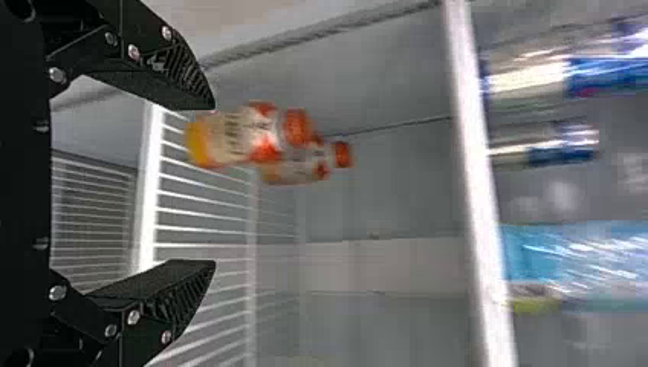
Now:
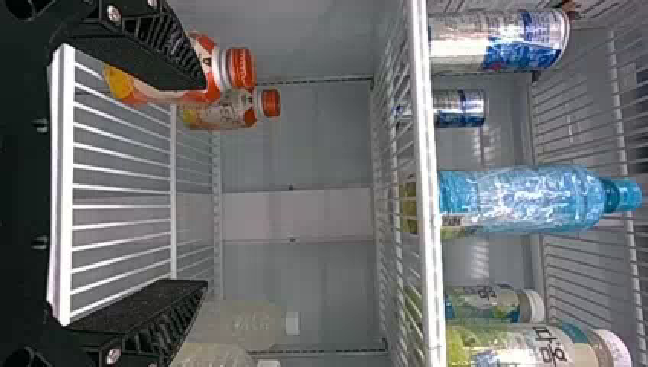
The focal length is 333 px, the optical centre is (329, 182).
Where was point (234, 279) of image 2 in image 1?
[318, 331]
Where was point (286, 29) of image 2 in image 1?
[350, 83]
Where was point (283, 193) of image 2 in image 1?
[366, 243]
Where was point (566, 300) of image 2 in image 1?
out of view
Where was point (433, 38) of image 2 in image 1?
[491, 73]
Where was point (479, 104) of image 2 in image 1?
[585, 135]
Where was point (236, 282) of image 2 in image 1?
[320, 335]
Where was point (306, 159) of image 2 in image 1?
[388, 207]
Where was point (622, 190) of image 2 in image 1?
out of view
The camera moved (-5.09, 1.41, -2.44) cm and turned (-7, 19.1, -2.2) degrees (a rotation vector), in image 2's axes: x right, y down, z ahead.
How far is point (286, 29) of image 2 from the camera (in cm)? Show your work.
Same point in image 1: (350, 83)
Lens distortion: small
With the camera's turn undone = (350, 83) rotated by (7, -19.1, 2.2) degrees = (240, 31)
Shift in x = 240 - 286 = -46 px
Pixels from centre = 240 - 329 = -89 px
Depth = (focal length × move right - pixels from centre × move ahead) / shift = (333 × (-5.09) - (-89) × (-2.44)) / (-46) = (-1694.97 - 217.16) / (-46) = -1912.13 / (-46) = 41.6 cm
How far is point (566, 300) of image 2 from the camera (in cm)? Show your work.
Same point in image 1: out of view, so can't triangulate
Depth by eye ≈ 53.3 cm
